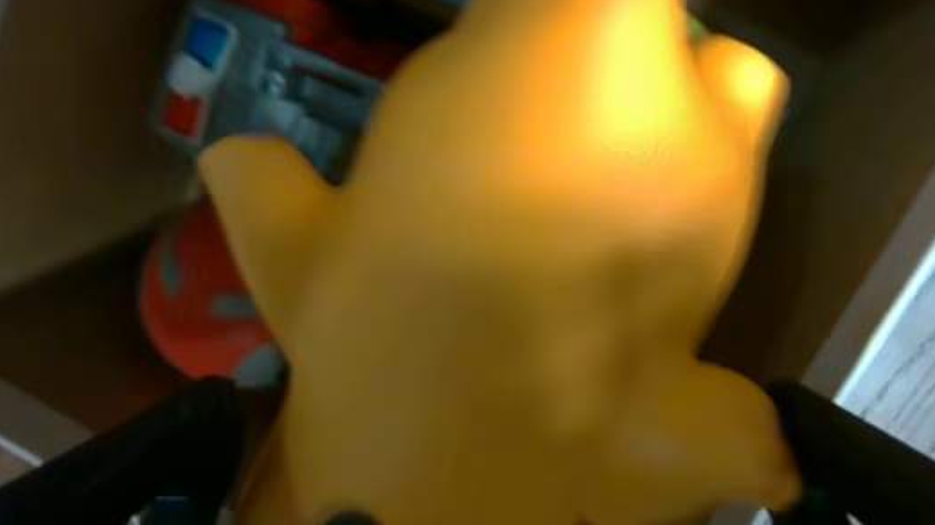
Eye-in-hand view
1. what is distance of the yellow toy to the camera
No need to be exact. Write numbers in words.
Eight centimetres
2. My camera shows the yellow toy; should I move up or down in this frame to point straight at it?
Up
